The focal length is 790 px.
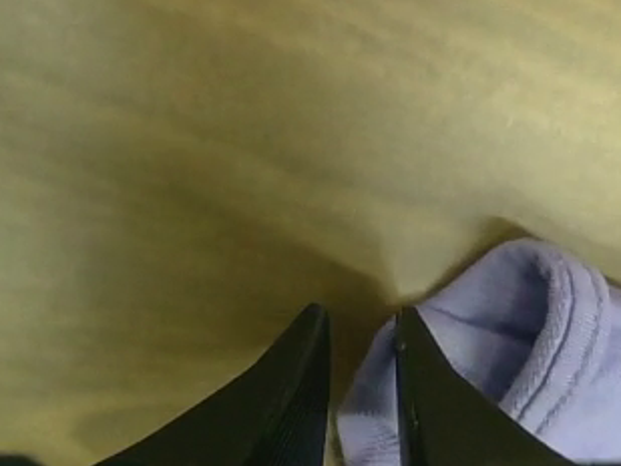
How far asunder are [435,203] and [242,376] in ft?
0.189

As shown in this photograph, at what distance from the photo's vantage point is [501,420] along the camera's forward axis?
0.090m

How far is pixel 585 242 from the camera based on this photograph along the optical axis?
15.6 centimetres

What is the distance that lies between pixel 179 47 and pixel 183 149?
0.057 feet

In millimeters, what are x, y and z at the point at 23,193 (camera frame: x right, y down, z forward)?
(-48, -7, 139)

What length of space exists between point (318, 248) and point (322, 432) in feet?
0.119

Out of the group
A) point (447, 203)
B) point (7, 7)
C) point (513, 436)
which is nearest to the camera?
point (513, 436)

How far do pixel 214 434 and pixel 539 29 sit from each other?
0.313 feet

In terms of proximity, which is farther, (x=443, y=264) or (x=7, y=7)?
(x=443, y=264)

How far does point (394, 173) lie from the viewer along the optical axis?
14.6 centimetres

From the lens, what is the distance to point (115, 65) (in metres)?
0.134

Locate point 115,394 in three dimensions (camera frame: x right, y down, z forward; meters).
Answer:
(-0.036, 0.030, 0.153)

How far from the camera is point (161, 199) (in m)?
0.142

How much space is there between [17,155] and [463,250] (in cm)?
8.2

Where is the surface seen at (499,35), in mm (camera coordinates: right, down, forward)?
(35, -36, 141)

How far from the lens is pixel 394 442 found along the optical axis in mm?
162

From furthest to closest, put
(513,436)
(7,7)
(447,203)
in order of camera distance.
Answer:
(447,203), (7,7), (513,436)

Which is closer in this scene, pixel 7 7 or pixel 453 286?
pixel 7 7

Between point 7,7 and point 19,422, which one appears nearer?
point 7,7

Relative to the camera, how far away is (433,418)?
0.298 feet

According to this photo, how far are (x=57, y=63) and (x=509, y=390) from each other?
0.343ft

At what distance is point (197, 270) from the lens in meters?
0.147

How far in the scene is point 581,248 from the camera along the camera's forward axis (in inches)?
6.17
